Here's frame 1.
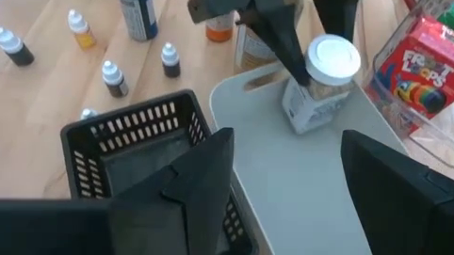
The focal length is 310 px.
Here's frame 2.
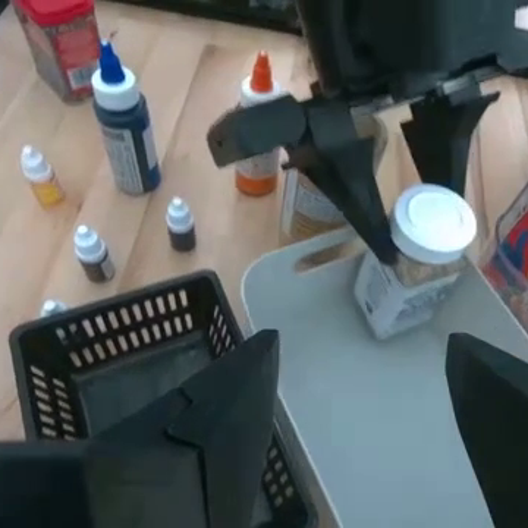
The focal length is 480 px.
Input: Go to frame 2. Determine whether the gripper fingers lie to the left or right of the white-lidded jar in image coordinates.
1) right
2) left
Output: 2
